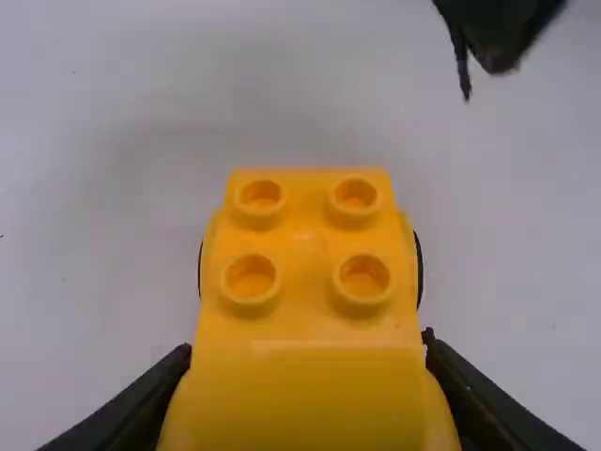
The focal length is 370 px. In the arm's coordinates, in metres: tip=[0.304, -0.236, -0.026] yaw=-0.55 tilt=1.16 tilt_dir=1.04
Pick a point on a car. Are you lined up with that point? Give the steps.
Car: at (305, 311)
Where the gripper would land if lowered vertically: (310, 362)
Error right in the picture ≈ 0.001 m
Error up in the picture ≈ -0.009 m, after correcting for the viewing angle (in raw pixels, the point is above the landing spot)
Picture right, in the arm's axes = (cos(yaw), sin(yaw)) = (cos(-0.55), sin(-0.55)) = (0.853, -0.523)
Picture up, in the arm's axes = (-sin(yaw), cos(yaw)) = (0.523, 0.853)
Move = error right * picture right + error up * picture up = 0.001 * (0.853, -0.523) + (-0.009) * (0.523, 0.853) = (-0.004, -0.008) m
Goal = tip + move = (0.304, -0.236) + (-0.004, -0.008) = (0.300, -0.244) m
Distance to move = sqrt((-0.004)^2 + (-0.008)^2) = 0.009 m
Lined up (within 0.02 m)? 0.009 < 0.02, so yes
